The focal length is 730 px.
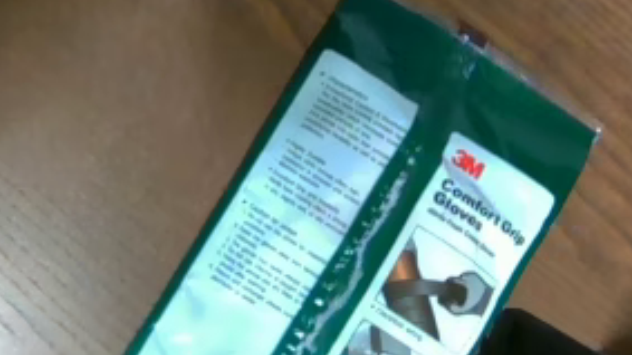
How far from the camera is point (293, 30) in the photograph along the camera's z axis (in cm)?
34.2

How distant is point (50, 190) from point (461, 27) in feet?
0.686

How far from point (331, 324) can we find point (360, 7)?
146mm

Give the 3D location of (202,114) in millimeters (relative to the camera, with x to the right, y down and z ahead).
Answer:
(-53, -29, 332)

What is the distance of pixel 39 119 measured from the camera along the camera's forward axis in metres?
0.312

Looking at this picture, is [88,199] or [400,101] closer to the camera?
[88,199]

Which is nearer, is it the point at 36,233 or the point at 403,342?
the point at 36,233

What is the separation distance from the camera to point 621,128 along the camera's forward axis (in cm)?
38.6

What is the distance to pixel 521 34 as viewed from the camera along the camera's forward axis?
37.2 centimetres

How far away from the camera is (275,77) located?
13.40 inches

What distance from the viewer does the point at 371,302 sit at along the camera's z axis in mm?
338

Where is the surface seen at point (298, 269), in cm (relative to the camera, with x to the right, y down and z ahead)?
(-1.0, 4.0, 33.3)

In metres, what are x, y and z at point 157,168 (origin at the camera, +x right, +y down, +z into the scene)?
(-0.073, -0.004, 0.327)

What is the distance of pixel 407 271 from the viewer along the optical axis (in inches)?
13.49

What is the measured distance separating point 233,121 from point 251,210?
0.137 feet

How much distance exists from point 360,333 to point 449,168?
0.278ft

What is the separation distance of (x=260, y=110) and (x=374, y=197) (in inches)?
2.53

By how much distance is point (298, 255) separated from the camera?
33.3cm

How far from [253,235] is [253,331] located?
0.136 ft

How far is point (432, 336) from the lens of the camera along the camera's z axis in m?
0.347

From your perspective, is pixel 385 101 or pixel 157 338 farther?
pixel 385 101
